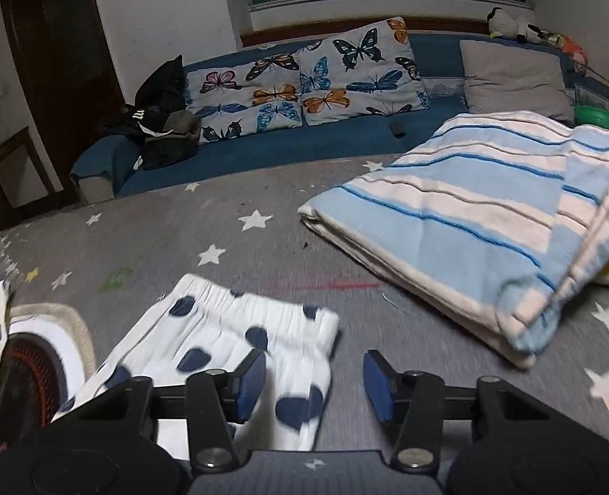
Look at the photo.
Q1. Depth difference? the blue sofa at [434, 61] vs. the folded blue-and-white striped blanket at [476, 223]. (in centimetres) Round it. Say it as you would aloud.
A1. One hundred thirty-one centimetres

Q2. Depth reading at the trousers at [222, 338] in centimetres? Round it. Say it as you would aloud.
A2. Twenty centimetres

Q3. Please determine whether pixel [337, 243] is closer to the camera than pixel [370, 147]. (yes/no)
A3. Yes

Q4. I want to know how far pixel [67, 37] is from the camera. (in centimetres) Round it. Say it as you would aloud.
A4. One hundred sixty-one centimetres

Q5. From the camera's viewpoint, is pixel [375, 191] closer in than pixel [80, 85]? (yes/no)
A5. Yes

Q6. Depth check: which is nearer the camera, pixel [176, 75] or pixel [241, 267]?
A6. Pixel [241, 267]

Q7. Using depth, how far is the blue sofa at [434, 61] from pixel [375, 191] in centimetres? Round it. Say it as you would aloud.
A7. One hundred sixty-six centimetres

